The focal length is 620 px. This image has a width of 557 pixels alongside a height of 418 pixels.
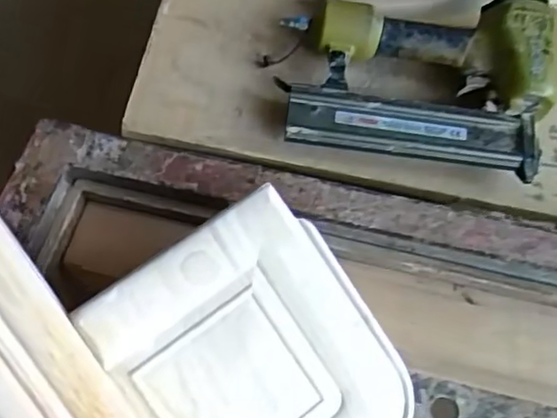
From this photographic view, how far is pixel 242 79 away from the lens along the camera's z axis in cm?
64.5

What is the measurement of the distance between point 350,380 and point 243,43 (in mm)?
364

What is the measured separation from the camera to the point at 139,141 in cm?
61.1

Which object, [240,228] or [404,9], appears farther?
[404,9]

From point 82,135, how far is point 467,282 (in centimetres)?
40.0

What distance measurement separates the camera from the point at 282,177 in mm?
590

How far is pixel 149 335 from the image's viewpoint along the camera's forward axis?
18.48 inches

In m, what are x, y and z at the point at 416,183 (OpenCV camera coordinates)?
(0.137, -0.026, 0.611)

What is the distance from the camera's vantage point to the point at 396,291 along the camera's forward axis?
579 mm

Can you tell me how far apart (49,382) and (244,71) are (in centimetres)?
36.1

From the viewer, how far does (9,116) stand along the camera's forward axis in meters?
1.605

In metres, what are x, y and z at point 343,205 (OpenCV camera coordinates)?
(0.061, -0.003, 0.575)

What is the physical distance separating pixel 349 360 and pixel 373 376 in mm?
26

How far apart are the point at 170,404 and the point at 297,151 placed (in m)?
0.267

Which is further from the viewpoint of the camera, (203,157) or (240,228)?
(203,157)

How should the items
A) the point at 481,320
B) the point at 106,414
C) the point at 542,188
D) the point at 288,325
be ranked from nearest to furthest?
the point at 106,414
the point at 288,325
the point at 481,320
the point at 542,188

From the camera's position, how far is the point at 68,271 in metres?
0.597

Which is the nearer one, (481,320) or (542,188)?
(481,320)

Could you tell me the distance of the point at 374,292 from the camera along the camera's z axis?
1.896 ft

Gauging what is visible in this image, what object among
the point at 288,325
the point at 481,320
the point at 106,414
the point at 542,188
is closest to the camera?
the point at 106,414

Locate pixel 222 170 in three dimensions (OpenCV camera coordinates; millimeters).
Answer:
(-54, -37, 597)

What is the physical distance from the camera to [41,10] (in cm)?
154.3

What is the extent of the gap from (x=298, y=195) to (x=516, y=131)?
0.737 ft
